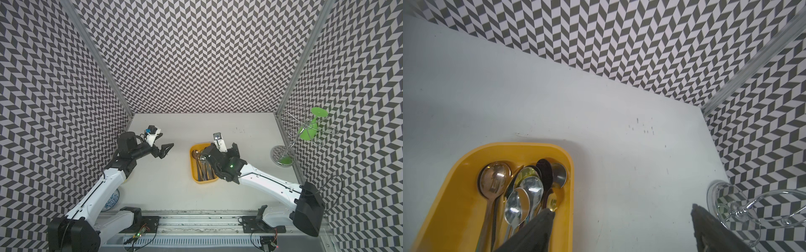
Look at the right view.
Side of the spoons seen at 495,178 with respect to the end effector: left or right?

left

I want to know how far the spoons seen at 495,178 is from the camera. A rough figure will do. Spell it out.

twenty-five centimetres

